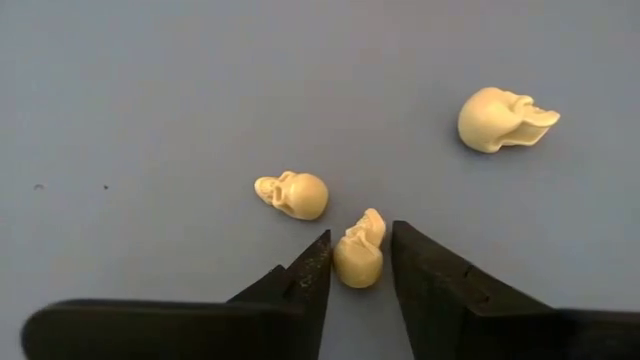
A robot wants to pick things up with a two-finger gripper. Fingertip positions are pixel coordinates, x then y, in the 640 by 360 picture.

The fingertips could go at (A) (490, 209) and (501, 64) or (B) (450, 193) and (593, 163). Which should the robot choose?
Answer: A

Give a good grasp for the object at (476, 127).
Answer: [[496, 182], [501, 85]]

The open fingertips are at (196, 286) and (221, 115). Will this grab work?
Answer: No

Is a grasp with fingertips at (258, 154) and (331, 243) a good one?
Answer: No

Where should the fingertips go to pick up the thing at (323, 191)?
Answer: [[275, 248], [303, 151]]

